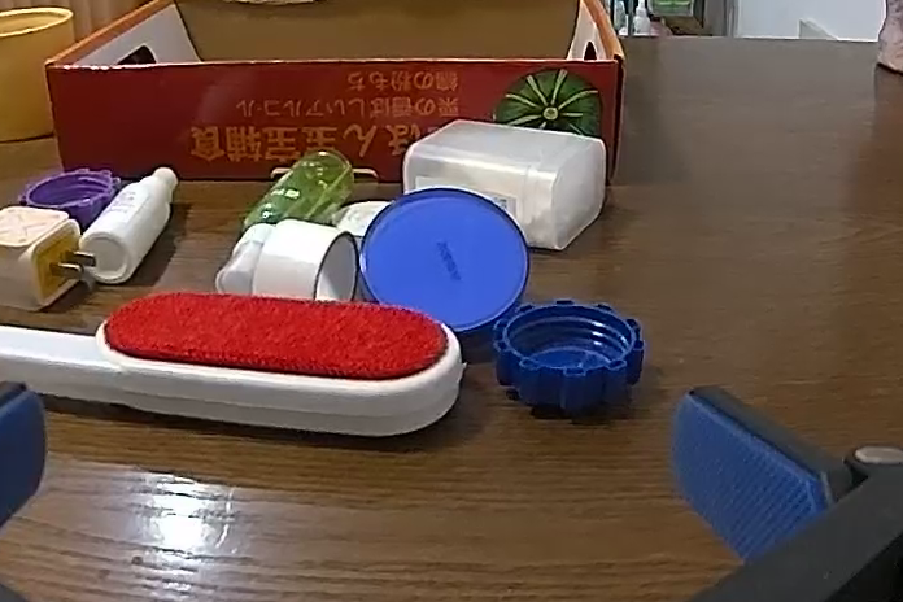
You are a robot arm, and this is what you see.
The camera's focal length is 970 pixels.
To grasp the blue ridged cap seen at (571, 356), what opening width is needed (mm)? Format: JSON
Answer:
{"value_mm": 52}
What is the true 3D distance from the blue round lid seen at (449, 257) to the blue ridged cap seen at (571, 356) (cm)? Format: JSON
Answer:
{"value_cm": 6.4}
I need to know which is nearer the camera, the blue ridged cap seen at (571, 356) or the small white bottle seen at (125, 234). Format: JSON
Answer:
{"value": "blue ridged cap"}
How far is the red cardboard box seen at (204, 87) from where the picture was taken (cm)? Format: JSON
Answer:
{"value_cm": 52.9}
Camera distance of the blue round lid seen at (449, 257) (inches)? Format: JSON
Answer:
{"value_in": 14.7}
